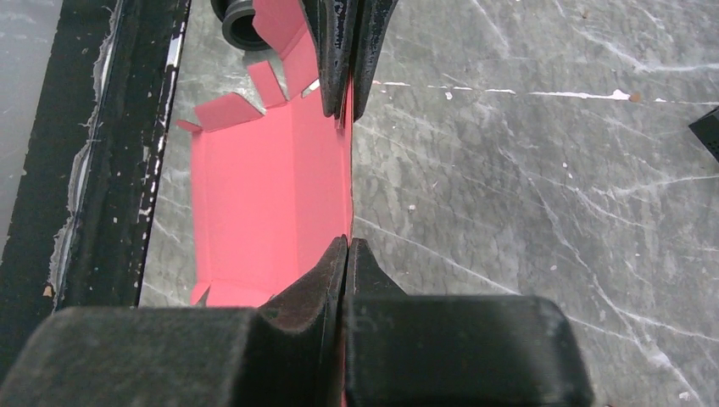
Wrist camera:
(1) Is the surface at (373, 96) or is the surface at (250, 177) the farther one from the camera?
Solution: The surface at (373, 96).
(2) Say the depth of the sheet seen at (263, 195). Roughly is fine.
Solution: 258 mm.
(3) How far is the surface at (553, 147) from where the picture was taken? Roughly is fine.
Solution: 334 mm.
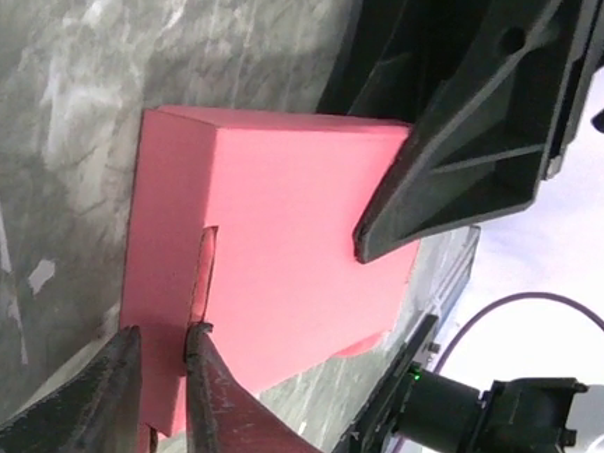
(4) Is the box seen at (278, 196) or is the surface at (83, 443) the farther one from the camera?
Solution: The box seen at (278, 196).
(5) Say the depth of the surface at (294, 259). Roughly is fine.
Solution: 179 mm.
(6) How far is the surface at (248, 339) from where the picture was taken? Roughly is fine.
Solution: 170 mm.
